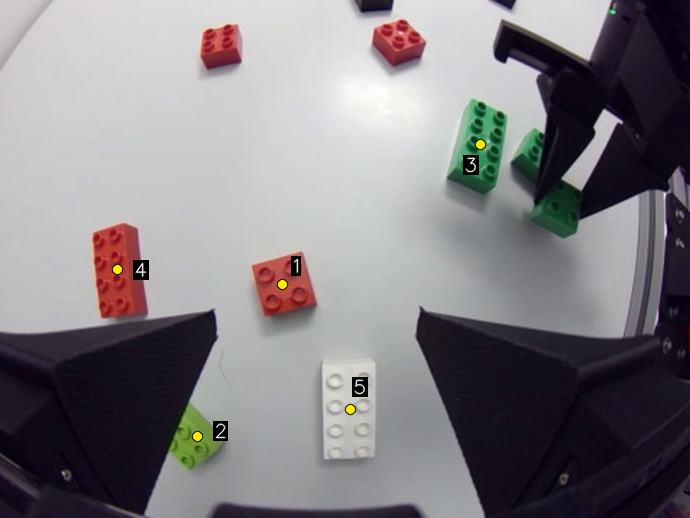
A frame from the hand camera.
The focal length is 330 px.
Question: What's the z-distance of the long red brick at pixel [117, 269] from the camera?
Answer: about 19 centimeters

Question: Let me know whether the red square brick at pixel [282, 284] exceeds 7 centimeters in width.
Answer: no

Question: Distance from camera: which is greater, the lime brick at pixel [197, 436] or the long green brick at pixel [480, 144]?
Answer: the long green brick

